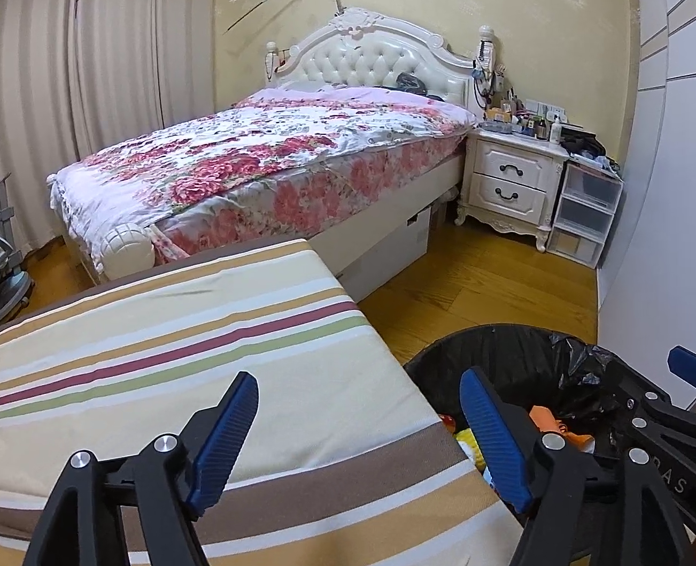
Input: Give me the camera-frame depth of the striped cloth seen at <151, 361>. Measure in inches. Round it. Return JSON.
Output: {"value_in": 9}
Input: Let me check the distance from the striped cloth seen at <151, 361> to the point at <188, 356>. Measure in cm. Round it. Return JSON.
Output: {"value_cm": 3}
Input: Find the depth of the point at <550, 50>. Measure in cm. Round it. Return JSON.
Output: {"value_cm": 128}
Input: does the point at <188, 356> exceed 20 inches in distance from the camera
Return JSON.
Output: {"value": false}
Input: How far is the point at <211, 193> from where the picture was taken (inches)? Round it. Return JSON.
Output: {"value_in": 22}
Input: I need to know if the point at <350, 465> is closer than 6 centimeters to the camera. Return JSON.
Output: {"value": false}
